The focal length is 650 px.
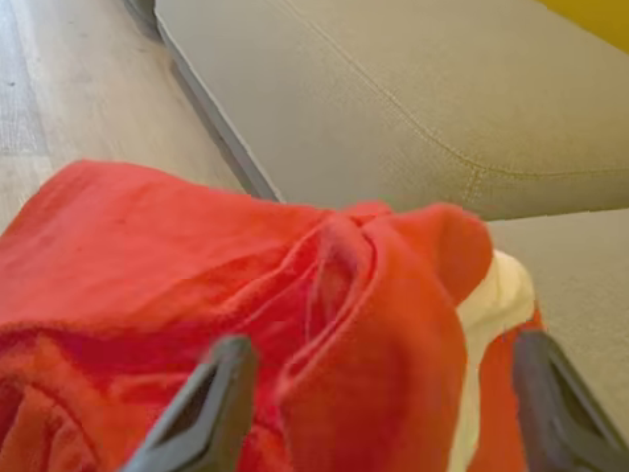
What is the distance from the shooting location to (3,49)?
4.879 feet

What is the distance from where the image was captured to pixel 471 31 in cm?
86.6

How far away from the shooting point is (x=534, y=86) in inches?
29.24

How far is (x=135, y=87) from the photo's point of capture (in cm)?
142.6

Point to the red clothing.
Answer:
[86, 325]

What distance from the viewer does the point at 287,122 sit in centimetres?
88.4

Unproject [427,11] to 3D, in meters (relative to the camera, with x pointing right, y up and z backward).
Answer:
(0.161, 0.316, -0.923)

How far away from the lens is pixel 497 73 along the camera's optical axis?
753 mm

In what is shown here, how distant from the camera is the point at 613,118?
2.325 feet

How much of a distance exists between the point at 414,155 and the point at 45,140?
2.553ft

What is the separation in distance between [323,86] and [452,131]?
21.1cm

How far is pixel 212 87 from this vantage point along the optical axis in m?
1.161

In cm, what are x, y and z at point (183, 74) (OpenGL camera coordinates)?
(-27.7, 34.2, -144.0)
